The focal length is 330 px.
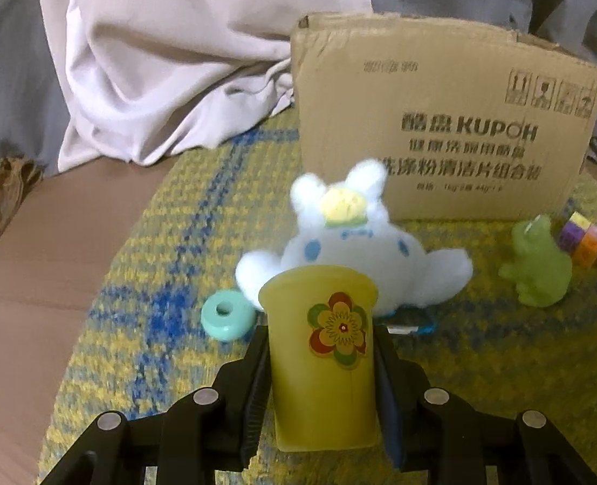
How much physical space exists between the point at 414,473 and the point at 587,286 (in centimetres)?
19.5

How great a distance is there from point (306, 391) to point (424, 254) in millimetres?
129

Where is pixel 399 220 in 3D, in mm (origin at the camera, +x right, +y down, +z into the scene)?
(81, -18, 259)

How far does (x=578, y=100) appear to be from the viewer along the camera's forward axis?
157 mm

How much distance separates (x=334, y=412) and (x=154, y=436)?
0.050 meters

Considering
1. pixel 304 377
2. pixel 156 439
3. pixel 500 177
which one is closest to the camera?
pixel 156 439

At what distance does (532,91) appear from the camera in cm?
16.3

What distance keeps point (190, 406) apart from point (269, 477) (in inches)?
3.91

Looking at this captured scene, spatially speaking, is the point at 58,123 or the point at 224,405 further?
the point at 58,123

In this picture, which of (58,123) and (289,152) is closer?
(289,152)

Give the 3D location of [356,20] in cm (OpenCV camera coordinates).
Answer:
(5.2, -21.5, 26.7)

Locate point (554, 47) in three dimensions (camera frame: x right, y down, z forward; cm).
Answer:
(22.8, -18.2, 19.6)

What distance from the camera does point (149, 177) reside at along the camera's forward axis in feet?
1.242

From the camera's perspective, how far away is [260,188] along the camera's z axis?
0.319m

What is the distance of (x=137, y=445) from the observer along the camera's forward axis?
0.206 feet

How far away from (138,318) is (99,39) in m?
0.317

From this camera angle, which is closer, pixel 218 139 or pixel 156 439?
pixel 156 439

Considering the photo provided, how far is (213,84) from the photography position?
0.404 m

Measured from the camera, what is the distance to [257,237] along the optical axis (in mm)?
266

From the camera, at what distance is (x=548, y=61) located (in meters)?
0.146

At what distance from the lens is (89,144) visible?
0.410 metres

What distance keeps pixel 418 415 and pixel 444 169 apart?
19.2 cm

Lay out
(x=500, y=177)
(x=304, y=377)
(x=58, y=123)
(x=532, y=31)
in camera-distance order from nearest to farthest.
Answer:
(x=304, y=377), (x=500, y=177), (x=532, y=31), (x=58, y=123)
